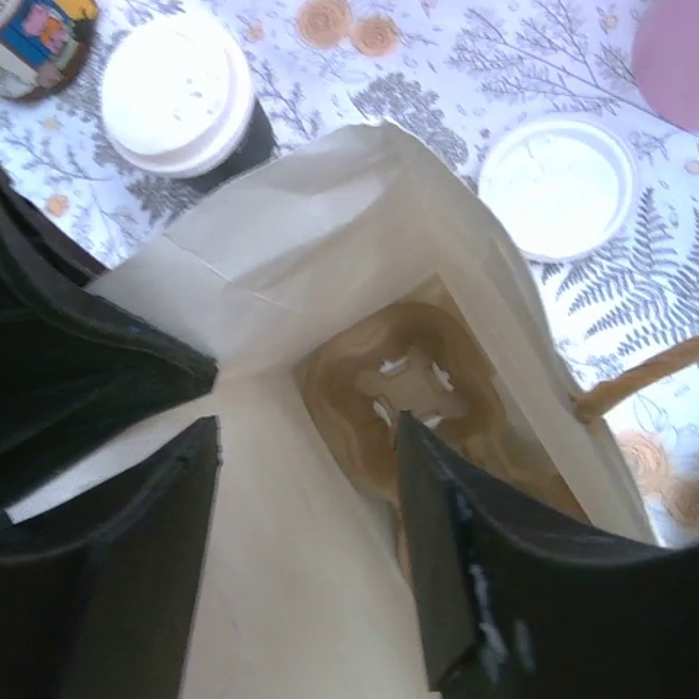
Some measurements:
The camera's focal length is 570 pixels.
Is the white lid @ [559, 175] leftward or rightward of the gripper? Right
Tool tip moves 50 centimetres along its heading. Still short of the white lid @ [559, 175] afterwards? Nope
